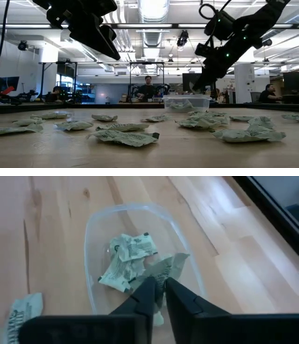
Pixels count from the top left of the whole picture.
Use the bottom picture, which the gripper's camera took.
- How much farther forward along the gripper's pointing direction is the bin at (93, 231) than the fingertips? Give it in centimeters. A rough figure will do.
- Around 10 centimeters to go.
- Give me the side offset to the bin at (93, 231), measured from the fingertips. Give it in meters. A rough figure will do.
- 0.08 meters left or so.
